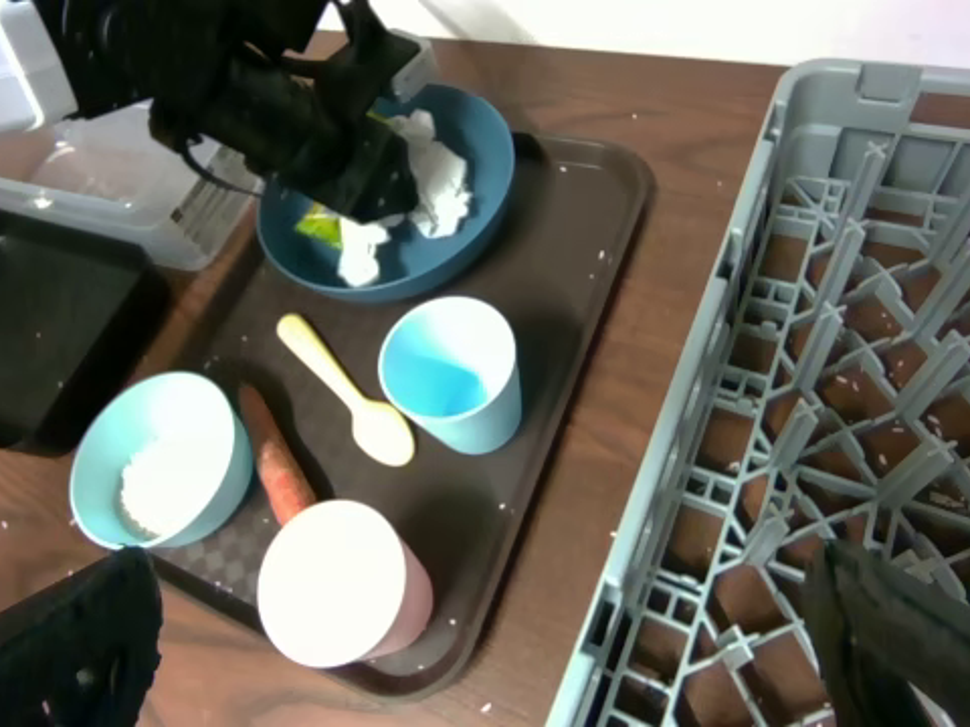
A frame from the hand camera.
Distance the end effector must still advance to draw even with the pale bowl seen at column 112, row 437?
314 mm

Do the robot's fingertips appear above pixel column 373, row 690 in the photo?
yes

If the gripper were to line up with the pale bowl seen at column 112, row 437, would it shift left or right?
left

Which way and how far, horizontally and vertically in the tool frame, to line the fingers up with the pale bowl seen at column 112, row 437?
248 mm left, then 164 mm down

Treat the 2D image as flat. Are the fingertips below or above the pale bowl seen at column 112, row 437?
below

